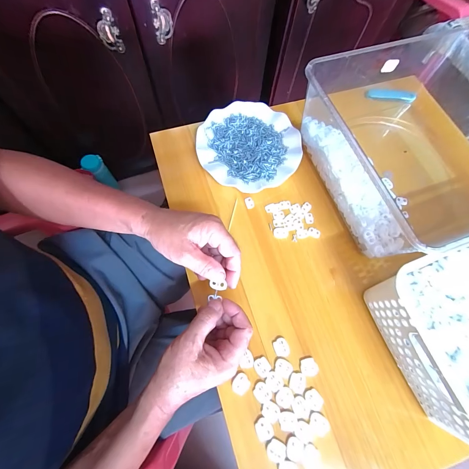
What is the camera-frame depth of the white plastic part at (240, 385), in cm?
33.6
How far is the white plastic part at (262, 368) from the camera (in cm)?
34.5
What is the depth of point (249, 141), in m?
0.456
